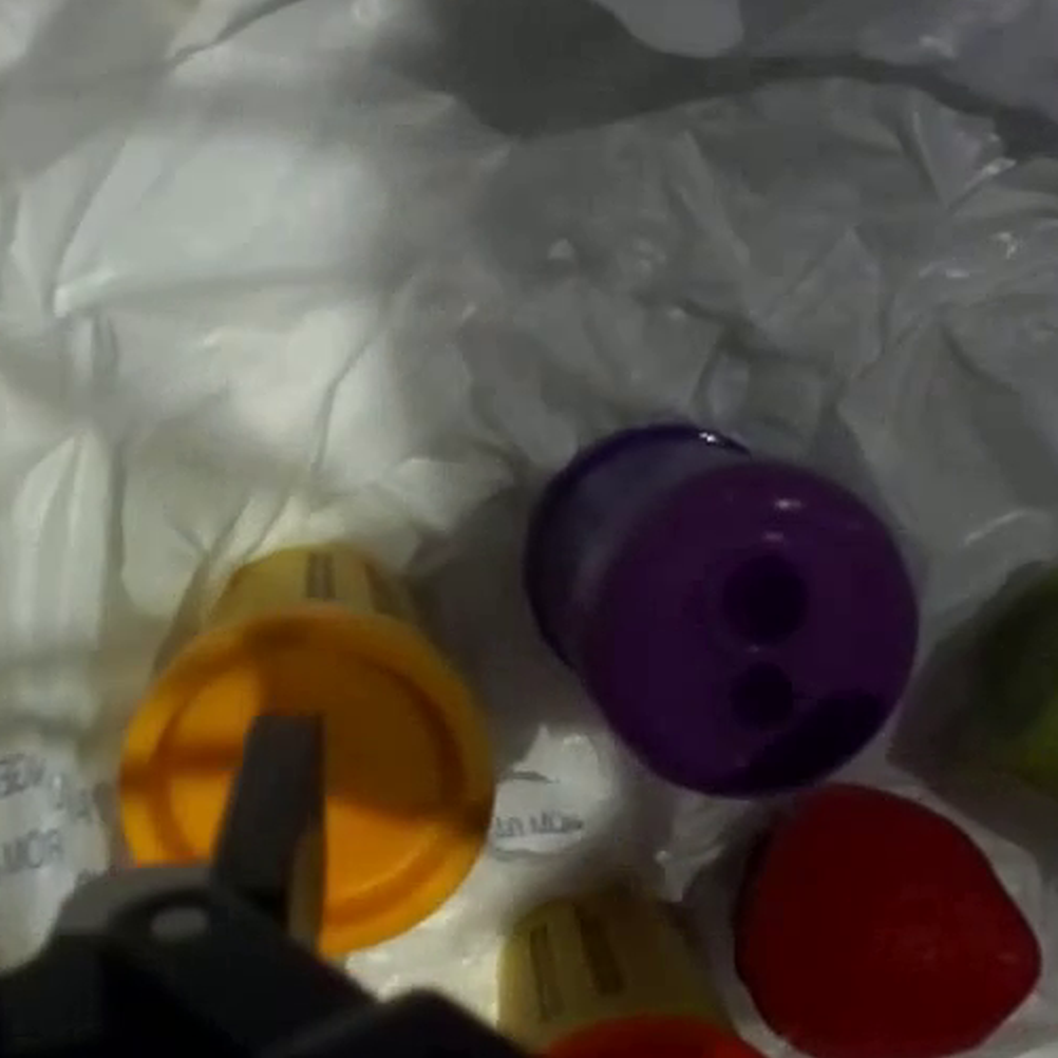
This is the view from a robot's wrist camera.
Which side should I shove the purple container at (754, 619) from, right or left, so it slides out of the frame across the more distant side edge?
right
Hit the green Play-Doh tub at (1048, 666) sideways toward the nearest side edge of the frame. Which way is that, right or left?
right
